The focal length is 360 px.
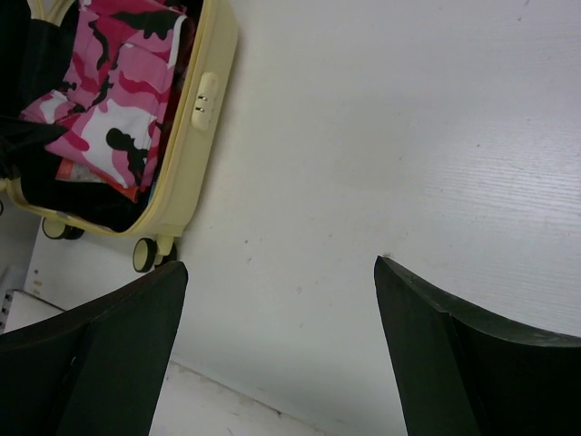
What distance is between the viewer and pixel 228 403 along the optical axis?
1.646 ft

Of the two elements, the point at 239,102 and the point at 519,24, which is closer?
the point at 519,24

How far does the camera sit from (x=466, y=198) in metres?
0.407

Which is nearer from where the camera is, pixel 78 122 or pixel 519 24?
pixel 519 24

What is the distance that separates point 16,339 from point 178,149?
427 mm

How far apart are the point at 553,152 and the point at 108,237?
2.263 ft

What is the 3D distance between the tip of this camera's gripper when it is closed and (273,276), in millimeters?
356

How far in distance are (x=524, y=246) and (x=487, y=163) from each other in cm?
9.8

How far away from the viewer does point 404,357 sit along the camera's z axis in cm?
11.3

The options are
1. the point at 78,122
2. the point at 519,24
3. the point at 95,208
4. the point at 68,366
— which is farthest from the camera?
the point at 95,208

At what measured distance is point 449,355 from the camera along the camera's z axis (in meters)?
0.079

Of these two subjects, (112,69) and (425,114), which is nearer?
(425,114)

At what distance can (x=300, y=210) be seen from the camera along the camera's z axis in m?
0.497

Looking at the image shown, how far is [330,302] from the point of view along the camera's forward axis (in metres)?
0.459

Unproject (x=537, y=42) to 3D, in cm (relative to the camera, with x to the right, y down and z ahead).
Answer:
(27.5, -20.0, 39.8)

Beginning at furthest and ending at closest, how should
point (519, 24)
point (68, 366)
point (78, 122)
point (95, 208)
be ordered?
point (95, 208) → point (78, 122) → point (519, 24) → point (68, 366)

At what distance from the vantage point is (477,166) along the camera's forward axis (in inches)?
16.00

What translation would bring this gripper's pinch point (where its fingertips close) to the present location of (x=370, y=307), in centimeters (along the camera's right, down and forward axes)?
(10.1, 8.6, 28.7)

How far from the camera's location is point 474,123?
41.5cm

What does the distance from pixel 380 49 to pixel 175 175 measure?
323 mm

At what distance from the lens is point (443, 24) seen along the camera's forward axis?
1.464ft

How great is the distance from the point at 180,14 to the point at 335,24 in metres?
0.217

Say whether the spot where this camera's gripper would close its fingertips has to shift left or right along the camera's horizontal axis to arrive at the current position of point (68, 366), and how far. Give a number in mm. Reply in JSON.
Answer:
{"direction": "left", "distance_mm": 40}

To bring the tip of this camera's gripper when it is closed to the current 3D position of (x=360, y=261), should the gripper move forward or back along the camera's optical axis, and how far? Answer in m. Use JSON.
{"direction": "forward", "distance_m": 0.301}

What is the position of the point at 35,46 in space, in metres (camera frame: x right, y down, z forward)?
(-0.470, -0.319, 0.650)

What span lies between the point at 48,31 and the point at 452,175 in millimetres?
739

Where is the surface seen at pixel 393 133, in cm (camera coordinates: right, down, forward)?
(12.8, -11.0, 45.4)
